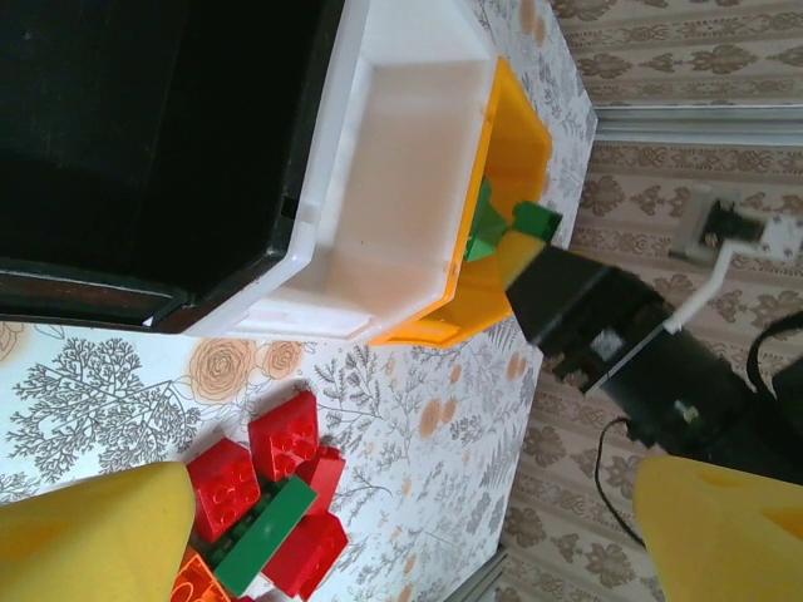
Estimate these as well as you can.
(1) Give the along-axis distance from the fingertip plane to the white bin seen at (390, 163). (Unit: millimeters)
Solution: Around 241 mm.
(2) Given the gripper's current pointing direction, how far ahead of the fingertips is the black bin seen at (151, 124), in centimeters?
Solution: Around 14.0 cm.
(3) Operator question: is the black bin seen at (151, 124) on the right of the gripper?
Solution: No.
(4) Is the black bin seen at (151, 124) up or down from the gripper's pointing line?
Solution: Up.
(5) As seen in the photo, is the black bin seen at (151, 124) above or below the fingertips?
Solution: Above.
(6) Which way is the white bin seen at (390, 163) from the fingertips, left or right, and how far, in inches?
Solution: 0.5 in to the left.
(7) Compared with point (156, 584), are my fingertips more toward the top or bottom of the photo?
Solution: Top.
